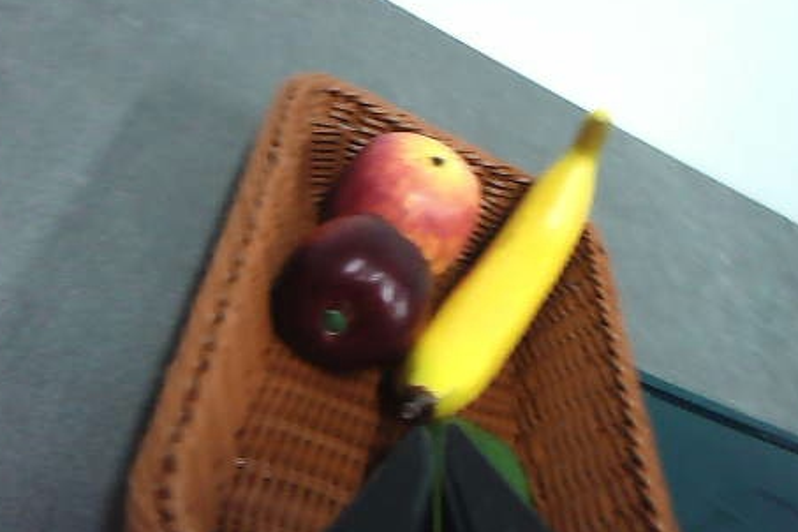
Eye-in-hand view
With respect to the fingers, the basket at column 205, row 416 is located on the left.
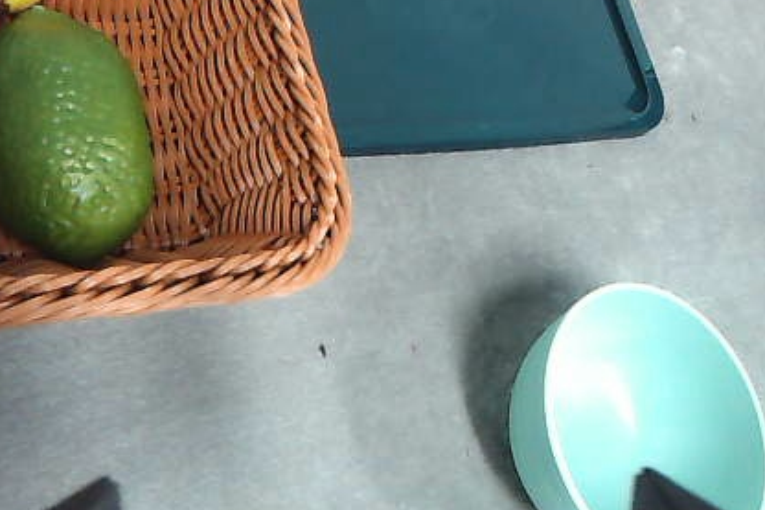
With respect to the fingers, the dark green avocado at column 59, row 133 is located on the left.
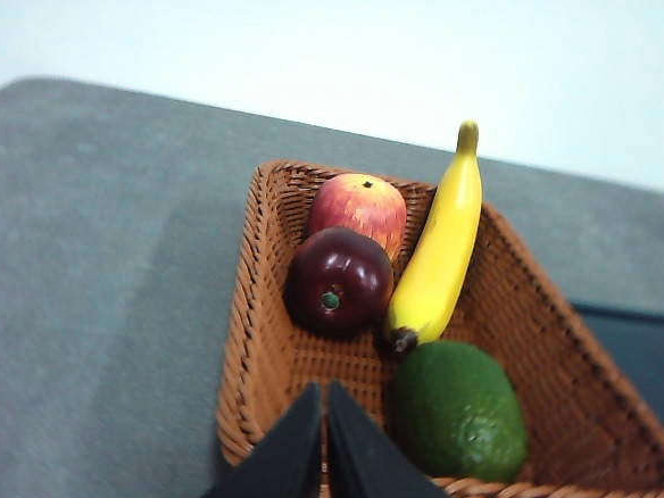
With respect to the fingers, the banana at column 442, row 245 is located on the right.
